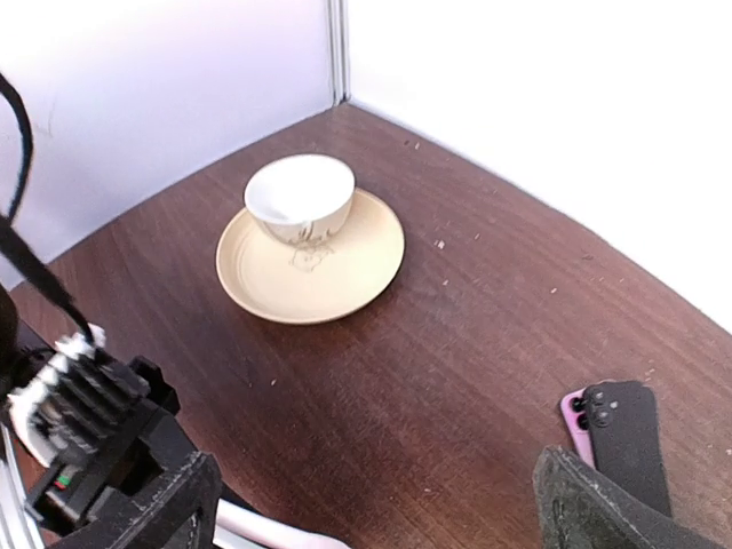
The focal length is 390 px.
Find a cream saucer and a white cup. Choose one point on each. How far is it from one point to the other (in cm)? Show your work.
Cream saucer: pixel (286, 285), depth ≈ 39.4 cm
White cup: pixel (299, 197), depth ≈ 44.7 cm
Offset across the image ≈ 10.2 cm
Depth offset = 44.7 - 39.4 = 5.3 cm
Total distance = sqrt(offset across the image^2 + depth offset^2) = sqrt(10.2^2 + 5.3^2) = 11.5 cm
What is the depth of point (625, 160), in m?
0.40
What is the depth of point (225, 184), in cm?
51.8
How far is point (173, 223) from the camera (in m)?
0.47
